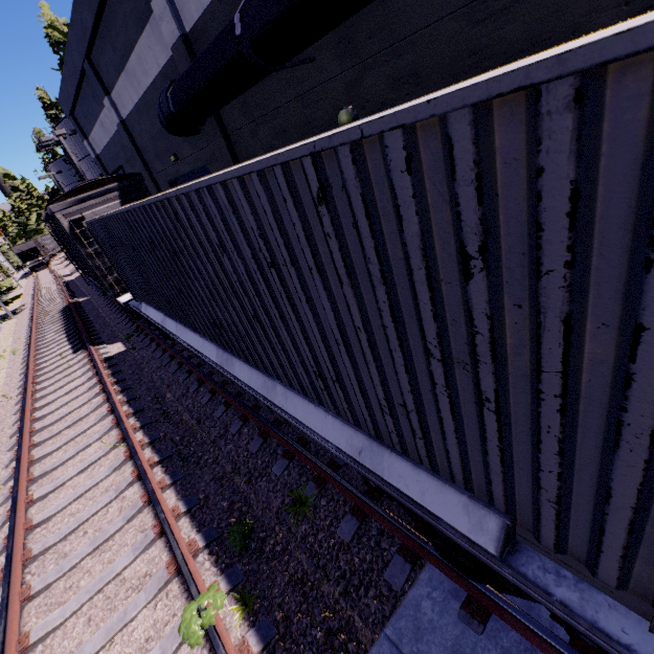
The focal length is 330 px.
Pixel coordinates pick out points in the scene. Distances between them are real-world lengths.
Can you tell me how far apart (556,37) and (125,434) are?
9548 millimetres

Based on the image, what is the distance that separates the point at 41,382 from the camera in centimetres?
1155

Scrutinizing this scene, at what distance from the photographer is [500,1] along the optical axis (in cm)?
443

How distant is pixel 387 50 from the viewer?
5.75 meters

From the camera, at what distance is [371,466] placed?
3015 mm

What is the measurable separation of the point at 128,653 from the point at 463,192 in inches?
223

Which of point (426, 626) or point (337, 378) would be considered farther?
point (426, 626)

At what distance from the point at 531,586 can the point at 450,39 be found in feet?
21.7

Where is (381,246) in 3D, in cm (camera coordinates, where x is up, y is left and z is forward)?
(41, -28, 171)

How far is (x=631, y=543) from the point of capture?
5.23 feet

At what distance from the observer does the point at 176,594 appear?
417cm

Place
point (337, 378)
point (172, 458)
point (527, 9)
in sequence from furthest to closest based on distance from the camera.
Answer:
point (172, 458), point (527, 9), point (337, 378)

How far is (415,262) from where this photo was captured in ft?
5.17

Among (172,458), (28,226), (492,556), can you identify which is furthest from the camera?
(28,226)

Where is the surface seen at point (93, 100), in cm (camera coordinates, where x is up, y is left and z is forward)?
(1179, 1218, 1743)

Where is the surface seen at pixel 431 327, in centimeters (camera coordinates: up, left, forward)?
(0, -54, 174)

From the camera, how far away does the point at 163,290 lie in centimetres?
656

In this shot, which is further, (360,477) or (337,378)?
(360,477)

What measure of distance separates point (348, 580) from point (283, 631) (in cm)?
84

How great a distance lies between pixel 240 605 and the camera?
376 centimetres

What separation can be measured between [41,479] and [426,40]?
35.9 feet

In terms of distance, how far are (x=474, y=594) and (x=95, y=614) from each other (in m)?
4.66

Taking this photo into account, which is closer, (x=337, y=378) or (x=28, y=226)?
(x=337, y=378)
